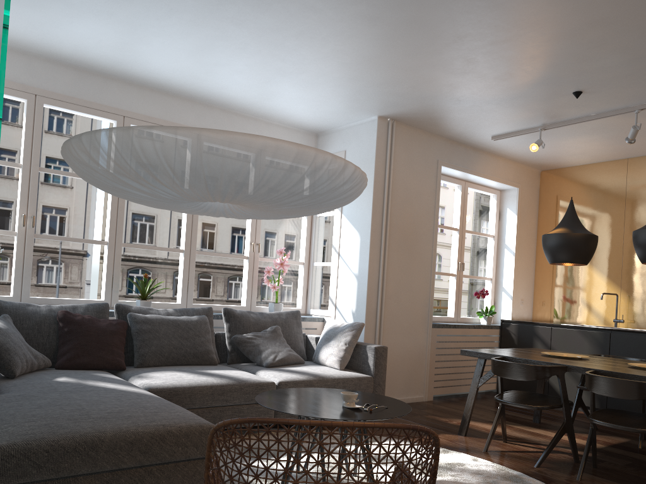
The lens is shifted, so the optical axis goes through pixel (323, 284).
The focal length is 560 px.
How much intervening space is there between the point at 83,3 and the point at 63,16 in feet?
0.94

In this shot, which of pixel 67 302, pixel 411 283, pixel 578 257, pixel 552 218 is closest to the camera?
pixel 578 257

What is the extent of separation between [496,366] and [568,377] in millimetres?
2460

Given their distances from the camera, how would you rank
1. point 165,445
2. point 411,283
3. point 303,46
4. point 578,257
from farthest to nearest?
point 411,283 → point 578,257 → point 303,46 → point 165,445

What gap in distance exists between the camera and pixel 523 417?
5313 mm

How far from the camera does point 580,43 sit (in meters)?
3.63

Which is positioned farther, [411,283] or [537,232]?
[537,232]

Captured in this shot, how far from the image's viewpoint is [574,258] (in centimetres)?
427

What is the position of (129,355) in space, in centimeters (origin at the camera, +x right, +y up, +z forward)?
(-144, -53, 414)

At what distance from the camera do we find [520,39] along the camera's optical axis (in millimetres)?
3628

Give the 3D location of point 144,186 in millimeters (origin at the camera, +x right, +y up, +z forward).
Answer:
(-776, 423, 2430)

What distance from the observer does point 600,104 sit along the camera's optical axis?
467 cm

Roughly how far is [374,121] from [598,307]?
340 centimetres

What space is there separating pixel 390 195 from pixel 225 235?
49.8 m

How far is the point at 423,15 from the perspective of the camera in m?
3.40

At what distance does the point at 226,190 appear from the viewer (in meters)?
2.36

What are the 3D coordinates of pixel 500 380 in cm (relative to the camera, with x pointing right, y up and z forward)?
(132, -72, 415)

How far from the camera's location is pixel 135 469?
2.42 metres

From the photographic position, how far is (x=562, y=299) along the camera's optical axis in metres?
6.75

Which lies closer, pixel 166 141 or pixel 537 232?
pixel 166 141

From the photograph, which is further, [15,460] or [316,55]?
[316,55]

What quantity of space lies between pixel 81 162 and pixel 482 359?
10.7 feet

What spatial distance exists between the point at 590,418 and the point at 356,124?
11.4ft
